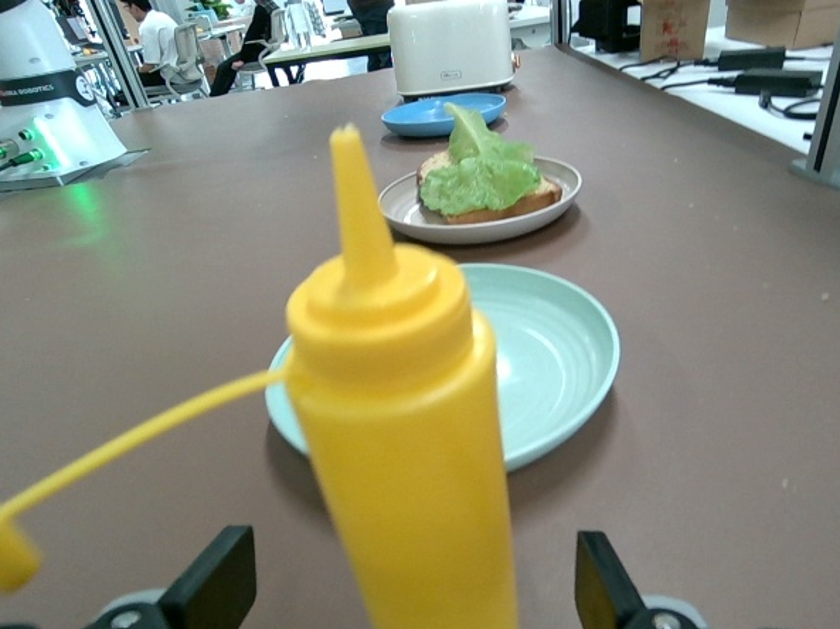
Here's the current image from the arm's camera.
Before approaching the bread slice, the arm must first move 10.0 cm right and 15.9 cm up.
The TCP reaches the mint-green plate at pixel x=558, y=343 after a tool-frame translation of 7.4 cm right, 3.9 cm up and 17.2 cm forward.
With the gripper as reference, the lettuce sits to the right.
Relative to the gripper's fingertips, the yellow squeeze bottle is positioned 0.2 cm left, 5.9 cm up and 5.7 cm back.
